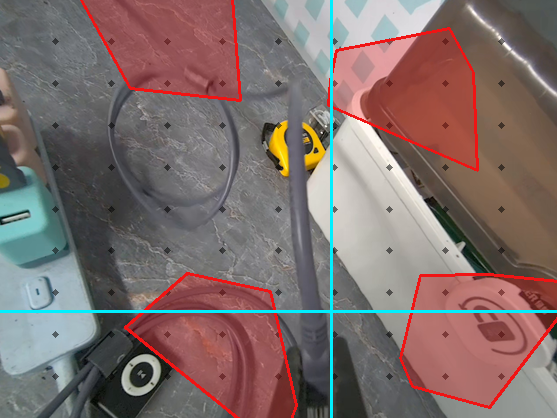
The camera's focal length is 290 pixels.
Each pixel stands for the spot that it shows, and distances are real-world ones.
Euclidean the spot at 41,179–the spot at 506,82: 0.261 m
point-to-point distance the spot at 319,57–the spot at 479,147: 0.360 m
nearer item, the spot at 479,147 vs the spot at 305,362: The spot at 305,362
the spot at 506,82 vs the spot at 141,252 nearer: The spot at 506,82
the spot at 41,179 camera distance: 0.189 m
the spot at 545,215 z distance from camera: 0.137 m
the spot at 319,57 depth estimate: 0.453 m
